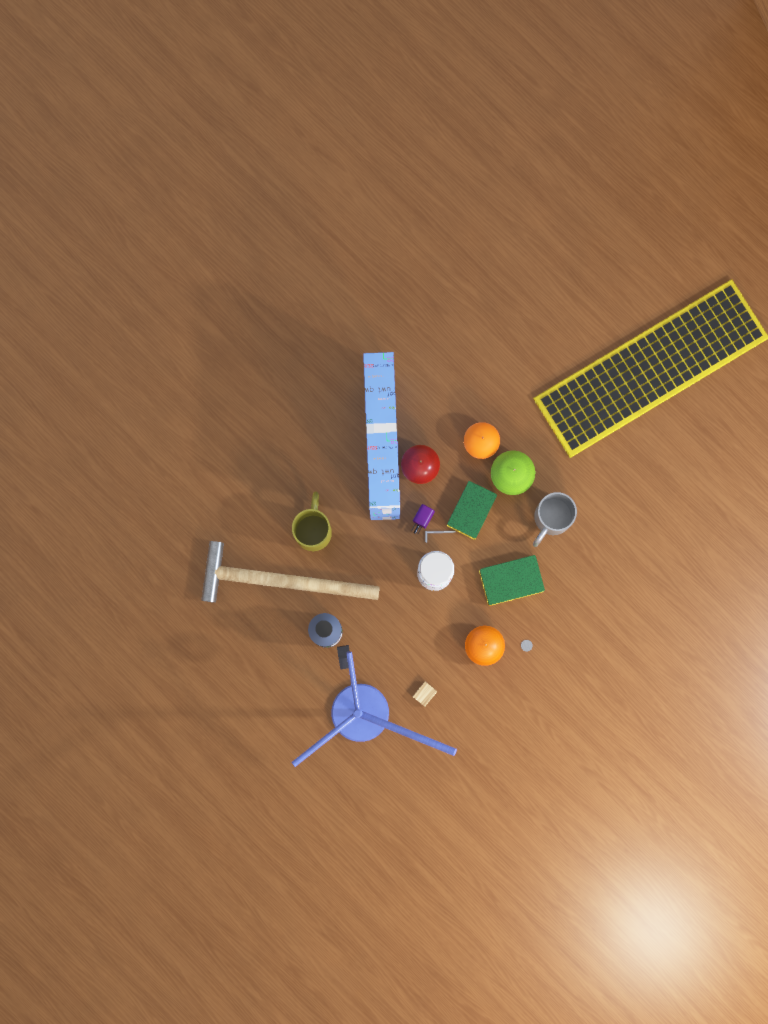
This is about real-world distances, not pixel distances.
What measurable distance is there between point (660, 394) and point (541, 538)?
0.358 metres

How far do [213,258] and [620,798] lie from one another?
125.0 centimetres

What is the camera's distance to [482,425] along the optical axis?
3.308 m

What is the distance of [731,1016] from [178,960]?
997 millimetres

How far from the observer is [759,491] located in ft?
10.975

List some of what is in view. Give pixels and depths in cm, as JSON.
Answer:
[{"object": "keyboard", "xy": [650, 368], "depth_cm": 335.6}, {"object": "hammer", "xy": [274, 579], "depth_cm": 330.7}]

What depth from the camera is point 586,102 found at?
3.424 meters

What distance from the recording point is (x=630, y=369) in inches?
132.00

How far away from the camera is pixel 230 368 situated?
3.374 metres

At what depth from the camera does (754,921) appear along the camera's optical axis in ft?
10.709

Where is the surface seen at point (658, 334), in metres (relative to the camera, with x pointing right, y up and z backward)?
(0.509, 0.329, -3.359)

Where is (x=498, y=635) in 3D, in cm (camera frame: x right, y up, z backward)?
(20.6, -22.3, -326.6)

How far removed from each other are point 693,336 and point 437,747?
919 millimetres

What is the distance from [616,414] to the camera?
3.344 meters

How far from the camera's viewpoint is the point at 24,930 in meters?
3.269
